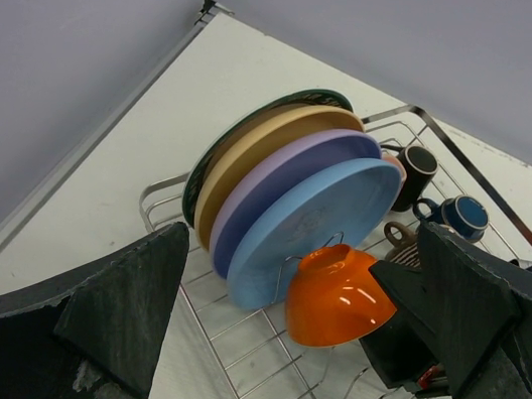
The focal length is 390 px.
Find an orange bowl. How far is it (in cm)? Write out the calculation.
Pixel: (336, 303)
Endpoints: (314, 251), (349, 340)
Size in the image = √((349 − 314)² + (340 − 251)²) = 96 px
Physical size ≈ 8.8 cm
Distance = focal length × physical size / size in the image = 390 × 8.8 / 96 = 35.8 cm
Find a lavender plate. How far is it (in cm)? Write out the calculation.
Pixel: (317, 151)
Endpoints: (210, 245), (357, 131)
Size in the image = √((357 − 210)² + (245 − 131)²) = 186 px
Physical size ≈ 15.5 cm
Distance = focal length × physical size / size in the image = 390 × 15.5 / 186 = 32.5 cm
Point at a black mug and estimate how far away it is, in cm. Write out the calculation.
Pixel: (420, 164)
Endpoints: (409, 146), (416, 200)
Size in the image = √((416 − 409)² + (200 − 146)²) = 54 px
Physical size ≈ 7.4 cm
Distance = focal length × physical size / size in the image = 390 × 7.4 / 54 = 53.4 cm
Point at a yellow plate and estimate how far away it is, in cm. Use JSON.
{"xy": [299, 122], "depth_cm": 31.8}
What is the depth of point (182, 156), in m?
0.502
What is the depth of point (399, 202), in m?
0.526
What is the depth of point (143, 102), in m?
0.528
